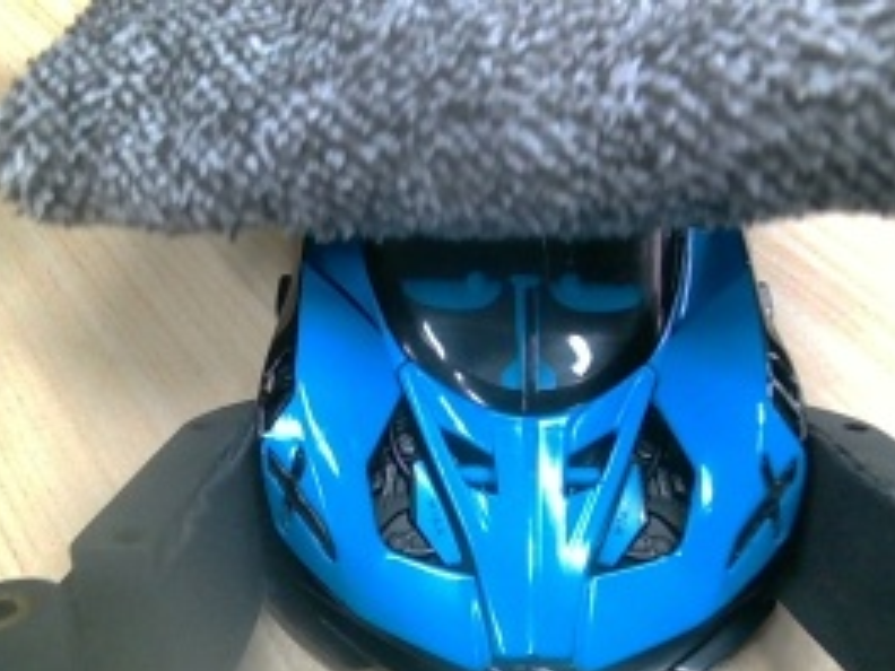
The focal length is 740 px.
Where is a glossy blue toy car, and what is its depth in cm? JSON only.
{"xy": [530, 415], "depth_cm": 7.5}
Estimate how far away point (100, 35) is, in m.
0.08
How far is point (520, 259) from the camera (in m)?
0.08
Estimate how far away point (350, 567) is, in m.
0.07
